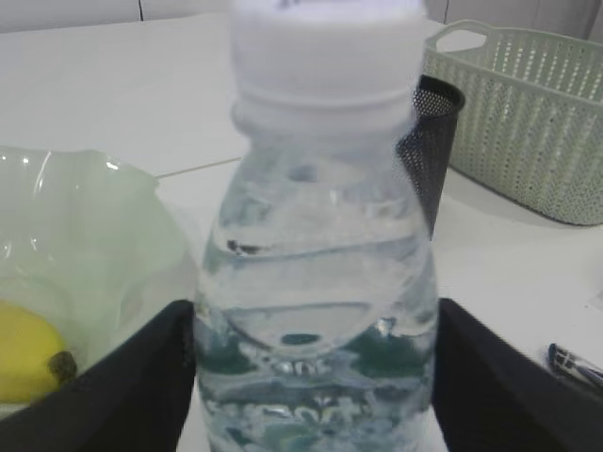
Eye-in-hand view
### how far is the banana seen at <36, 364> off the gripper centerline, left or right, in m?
0.117m to the left

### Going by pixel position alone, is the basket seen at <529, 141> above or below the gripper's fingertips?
above

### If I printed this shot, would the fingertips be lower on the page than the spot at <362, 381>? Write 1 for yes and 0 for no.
0

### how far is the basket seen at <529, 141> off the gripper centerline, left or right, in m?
0.169m to the right

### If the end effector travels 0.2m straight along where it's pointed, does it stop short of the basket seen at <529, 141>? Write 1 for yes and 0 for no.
1

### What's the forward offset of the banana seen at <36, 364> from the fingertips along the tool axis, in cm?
6.2cm

